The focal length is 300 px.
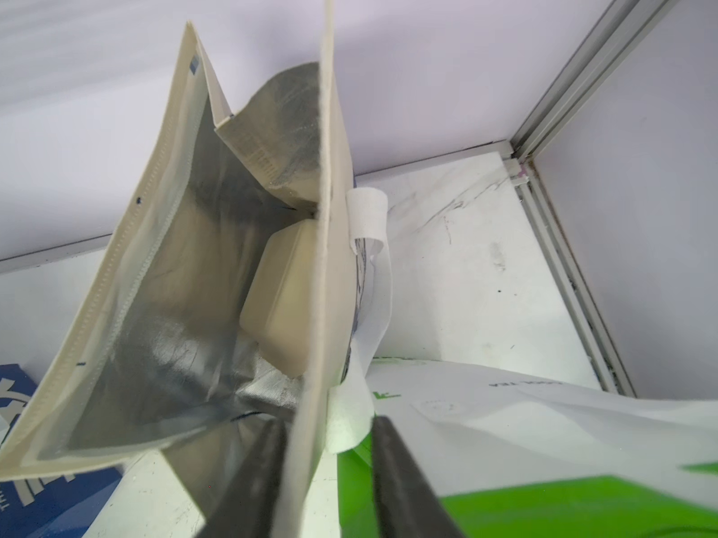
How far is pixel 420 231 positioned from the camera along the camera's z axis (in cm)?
41.3

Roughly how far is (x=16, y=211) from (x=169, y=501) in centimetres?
35.7

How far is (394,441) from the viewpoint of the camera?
3.26 inches

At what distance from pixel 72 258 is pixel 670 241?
0.71 meters

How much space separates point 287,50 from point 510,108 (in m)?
0.29

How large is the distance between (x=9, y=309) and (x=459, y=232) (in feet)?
2.02

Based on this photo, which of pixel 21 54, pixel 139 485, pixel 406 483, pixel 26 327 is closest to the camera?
pixel 406 483

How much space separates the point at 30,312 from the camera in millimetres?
358

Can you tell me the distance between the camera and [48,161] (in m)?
0.26

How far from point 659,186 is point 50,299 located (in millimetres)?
722

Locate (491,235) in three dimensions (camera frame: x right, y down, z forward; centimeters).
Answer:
(16.9, -4.2, 41.6)

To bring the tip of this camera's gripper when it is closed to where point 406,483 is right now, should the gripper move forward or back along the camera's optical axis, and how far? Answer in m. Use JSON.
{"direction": "back", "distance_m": 0.026}

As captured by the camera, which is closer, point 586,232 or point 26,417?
point 26,417

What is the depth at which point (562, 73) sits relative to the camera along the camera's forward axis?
364 mm

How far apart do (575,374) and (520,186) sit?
232 mm

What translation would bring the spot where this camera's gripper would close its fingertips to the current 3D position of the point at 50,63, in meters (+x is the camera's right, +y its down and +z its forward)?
(-0.217, -0.190, 0.099)

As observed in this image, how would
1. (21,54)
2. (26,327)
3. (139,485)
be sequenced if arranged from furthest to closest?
(26,327) > (139,485) > (21,54)

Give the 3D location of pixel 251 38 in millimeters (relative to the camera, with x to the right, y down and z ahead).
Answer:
(-85, -169, 225)

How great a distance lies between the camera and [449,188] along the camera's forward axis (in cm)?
43.1

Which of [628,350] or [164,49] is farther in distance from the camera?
[628,350]

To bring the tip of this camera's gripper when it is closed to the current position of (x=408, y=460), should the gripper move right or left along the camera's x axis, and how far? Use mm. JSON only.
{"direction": "right", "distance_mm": 22}

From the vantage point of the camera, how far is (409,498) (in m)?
0.07

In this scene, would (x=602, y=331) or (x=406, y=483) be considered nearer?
(x=406, y=483)

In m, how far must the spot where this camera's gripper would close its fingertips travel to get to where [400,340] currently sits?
0.29

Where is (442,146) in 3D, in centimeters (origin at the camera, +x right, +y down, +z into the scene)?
(11.3, -15.9, 43.3)

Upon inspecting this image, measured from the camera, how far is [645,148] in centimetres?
33.4

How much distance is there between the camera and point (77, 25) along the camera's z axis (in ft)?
0.59
